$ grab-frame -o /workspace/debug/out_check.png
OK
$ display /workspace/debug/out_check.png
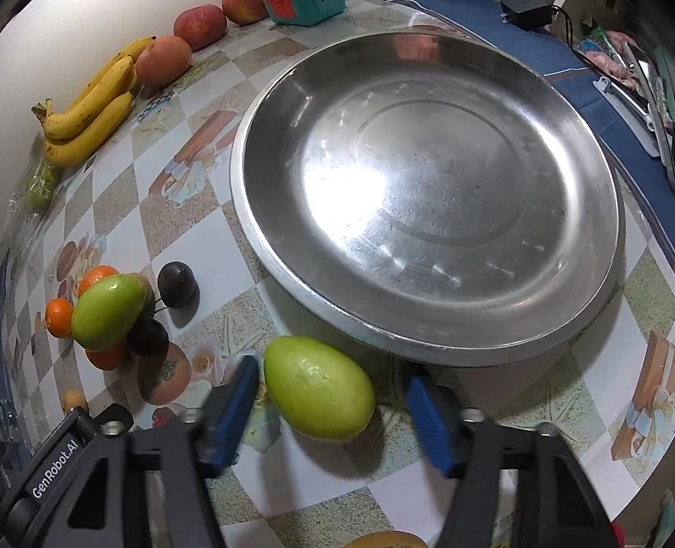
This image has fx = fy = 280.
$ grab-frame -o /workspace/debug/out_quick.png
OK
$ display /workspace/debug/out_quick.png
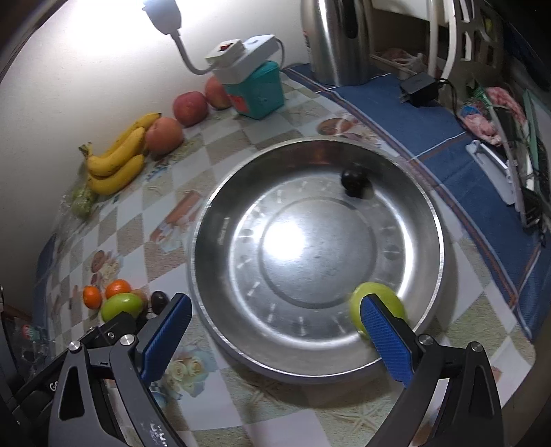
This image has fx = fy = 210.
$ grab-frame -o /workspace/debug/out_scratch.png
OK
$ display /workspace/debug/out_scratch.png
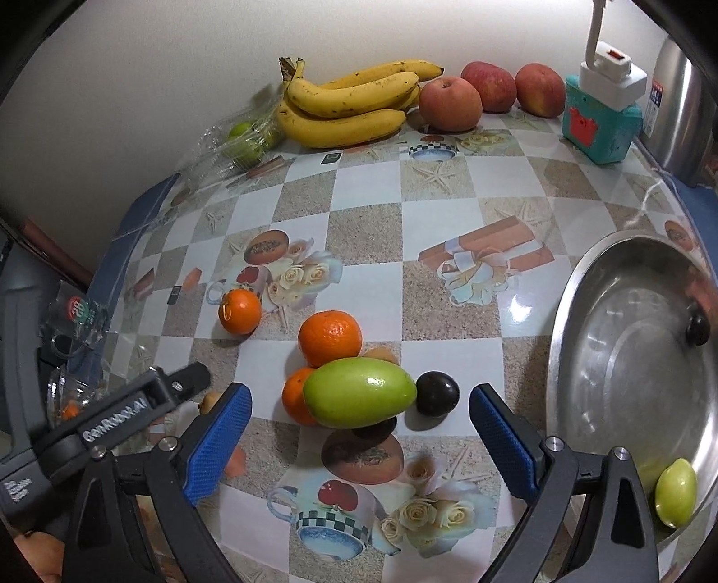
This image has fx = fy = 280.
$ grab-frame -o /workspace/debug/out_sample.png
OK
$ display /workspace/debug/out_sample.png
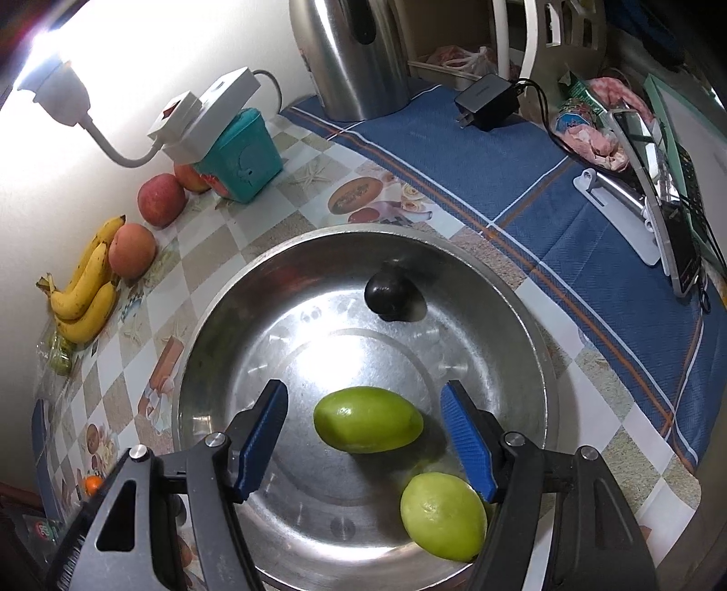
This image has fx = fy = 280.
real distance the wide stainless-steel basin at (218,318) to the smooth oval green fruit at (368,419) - 0.128 metres
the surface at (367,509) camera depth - 0.135 metres
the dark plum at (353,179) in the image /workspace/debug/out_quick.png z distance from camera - 0.194 metres
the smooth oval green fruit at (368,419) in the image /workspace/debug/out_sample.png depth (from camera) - 0.125 metres
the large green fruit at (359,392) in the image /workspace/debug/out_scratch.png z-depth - 0.118 metres
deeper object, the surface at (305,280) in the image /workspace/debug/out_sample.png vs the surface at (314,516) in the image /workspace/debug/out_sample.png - the surface at (305,280) in the image /workspace/debug/out_sample.png
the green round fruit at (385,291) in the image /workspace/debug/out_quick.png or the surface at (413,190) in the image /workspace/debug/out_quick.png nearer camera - the green round fruit at (385,291) in the image /workspace/debug/out_quick.png
